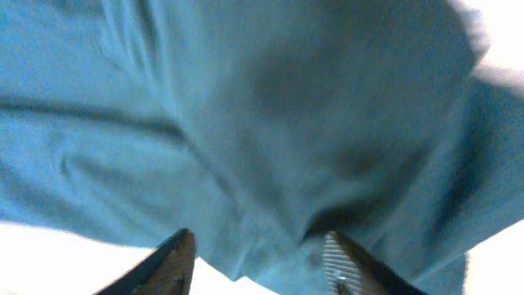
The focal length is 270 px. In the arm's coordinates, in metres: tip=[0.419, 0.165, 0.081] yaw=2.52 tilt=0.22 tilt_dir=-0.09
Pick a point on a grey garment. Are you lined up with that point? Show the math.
Grey garment: at (263, 123)
Going straight down, the gripper lands at: (285, 133)
Offset right in the picture: about -0.014 m
Offset up in the picture: about 0.006 m
Picture right, in the arm's axes = (cos(yaw), sin(yaw)) = (cos(2.52), sin(2.52)) = (-0.813, 0.582)
Picture up, in the arm's axes = (-sin(yaw), cos(yaw)) = (-0.582, -0.813)
Move = offset right * picture right + offset up * picture up = -0.014 * (-0.813, 0.582) + 0.006 * (-0.582, -0.813) = (0.008, -0.013) m
New position = tip + move = (0.419, 0.165) + (0.008, -0.013) = (0.427, 0.152) m
Distance to move = sqrt(0.008^2 + (-0.013)^2) = 0.015 m
Lined up (within 0.02 m)? 0.015 < 0.02, so yes
